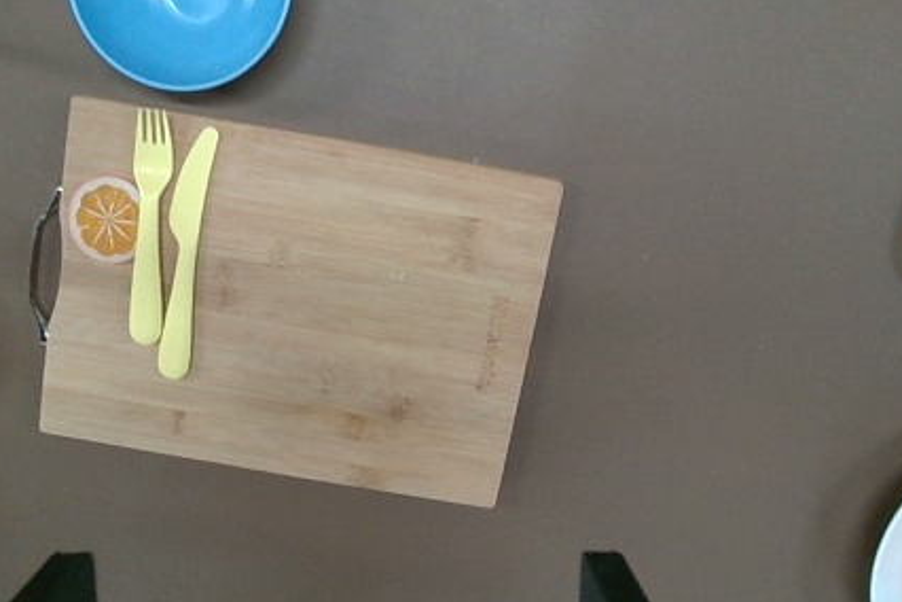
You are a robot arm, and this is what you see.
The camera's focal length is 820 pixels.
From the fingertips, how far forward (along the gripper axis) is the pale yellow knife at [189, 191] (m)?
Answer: 0.387 m
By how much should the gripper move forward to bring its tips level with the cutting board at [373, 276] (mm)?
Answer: 396 mm
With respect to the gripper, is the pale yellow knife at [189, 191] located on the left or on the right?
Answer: left
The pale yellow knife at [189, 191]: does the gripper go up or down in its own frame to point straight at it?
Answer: up
